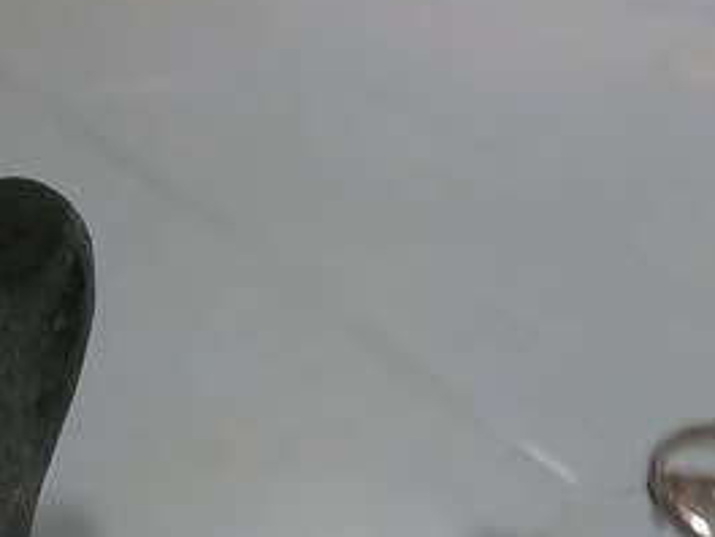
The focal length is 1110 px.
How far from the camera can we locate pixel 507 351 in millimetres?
283

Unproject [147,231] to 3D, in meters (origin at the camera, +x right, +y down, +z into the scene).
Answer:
(-0.058, -0.011, 0.307)

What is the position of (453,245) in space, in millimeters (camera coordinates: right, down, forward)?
(28, -8, 327)

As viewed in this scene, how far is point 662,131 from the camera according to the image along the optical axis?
0.434m

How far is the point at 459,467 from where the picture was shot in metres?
0.242

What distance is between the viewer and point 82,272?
9.9 centimetres

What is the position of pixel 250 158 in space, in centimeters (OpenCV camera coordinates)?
(-3.5, -3.6, 35.6)

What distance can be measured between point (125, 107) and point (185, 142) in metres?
0.032

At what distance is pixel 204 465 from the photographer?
0.756ft

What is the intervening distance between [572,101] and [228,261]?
202 mm

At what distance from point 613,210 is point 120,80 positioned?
18.0 cm

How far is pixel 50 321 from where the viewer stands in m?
0.092

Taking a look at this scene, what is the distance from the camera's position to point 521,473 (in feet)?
0.798

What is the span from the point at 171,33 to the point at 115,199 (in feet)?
0.487

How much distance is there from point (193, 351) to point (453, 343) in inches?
2.59

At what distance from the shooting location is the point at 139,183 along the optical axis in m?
0.331

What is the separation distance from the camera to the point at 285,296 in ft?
0.947
